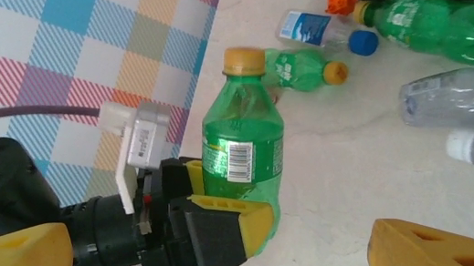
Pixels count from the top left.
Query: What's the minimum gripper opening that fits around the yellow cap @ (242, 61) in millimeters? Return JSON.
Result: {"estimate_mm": 19}
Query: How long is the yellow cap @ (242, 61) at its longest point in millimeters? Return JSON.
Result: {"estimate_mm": 29}
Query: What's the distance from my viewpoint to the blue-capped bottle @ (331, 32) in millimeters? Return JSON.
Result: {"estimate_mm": 460}
